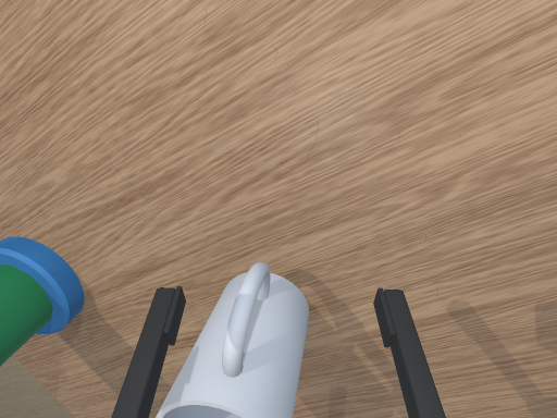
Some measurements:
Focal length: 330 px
Input: In this image, which is closer: the surface at (x=110, y=285) or the mug located at (x=262, y=355)? Reply in plain English.
Output: The mug located at (x=262, y=355), it seems.
Input: In this image, which is closer: the surface at (x=79, y=149) or the surface at (x=136, y=1)? Reply in plain English.
Output: The surface at (x=136, y=1), it seems.
Input: In this image, which is closer: the surface at (x=495, y=343) or the surface at (x=22, y=15)? Reply in plain English.
Output: The surface at (x=22, y=15), it seems.
Input: Give the depth of the surface at (x=242, y=259) relative to the camera. (in inches) Reply in plain English.
Output: 9.3 inches.
